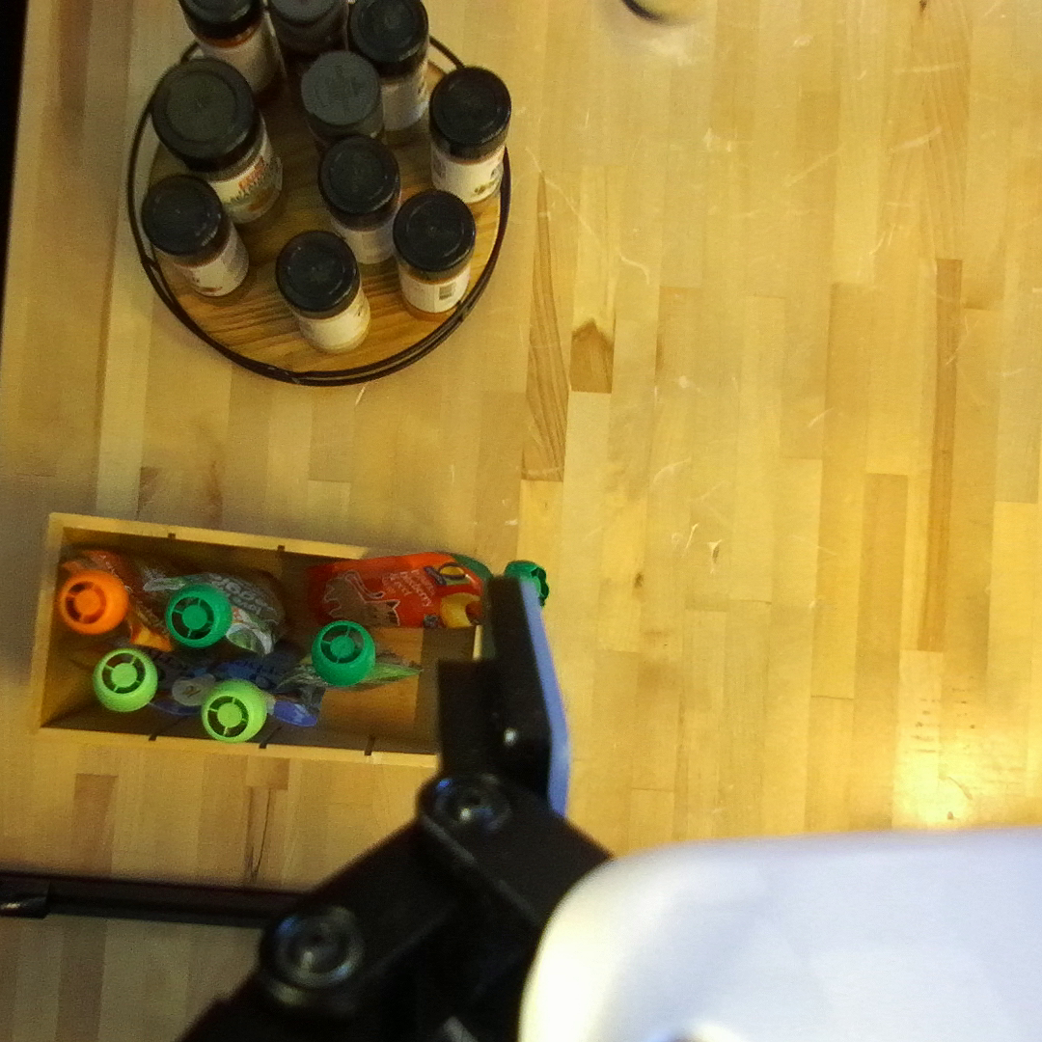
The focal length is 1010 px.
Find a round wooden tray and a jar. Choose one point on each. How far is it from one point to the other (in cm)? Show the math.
Round wooden tray: at (249, 331), depth ≈ 65.1 cm
Jar: at (205, 117), depth ≈ 52.9 cm
Difference across the image ≈ 8.7 cm
Depth difference = 65.1 - 52.9 = 12.2 cm
Distance = √(difference across the image² + depth difference²) = √(8.7² + 12.2²) = 15.0 cm
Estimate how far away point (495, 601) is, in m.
0.13
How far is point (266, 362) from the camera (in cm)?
65.1
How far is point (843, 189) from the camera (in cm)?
67.2
